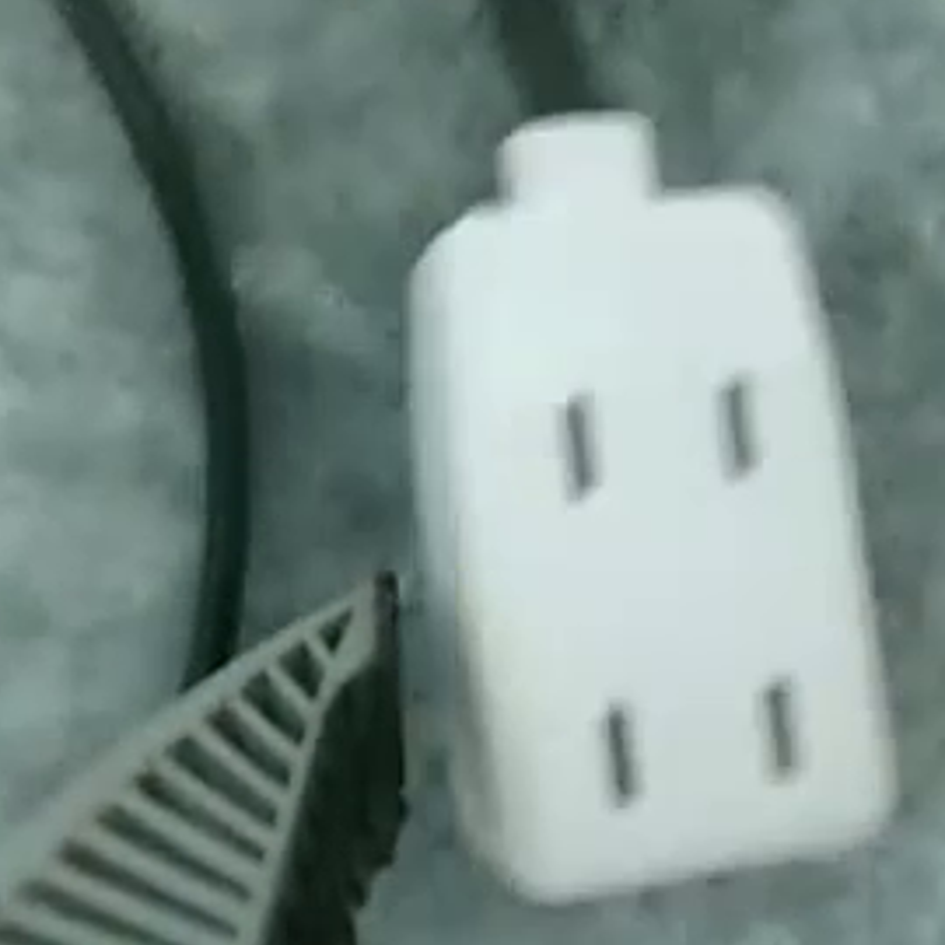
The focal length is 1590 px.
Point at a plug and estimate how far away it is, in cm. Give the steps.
Position in the image: (642, 519)
Edges: (580, 118), (689, 876)
Apparent size = sqrt((689 - 580)^2 + (876 - 118)^2) = 766 px
Physical size ≈ 5.8 cm
Distance = focal length * physical size / apparent size = 1590 * 5.8 / 766 = 12.0 cm
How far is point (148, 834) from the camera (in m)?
0.092
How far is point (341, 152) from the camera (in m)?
0.133
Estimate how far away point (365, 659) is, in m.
0.109
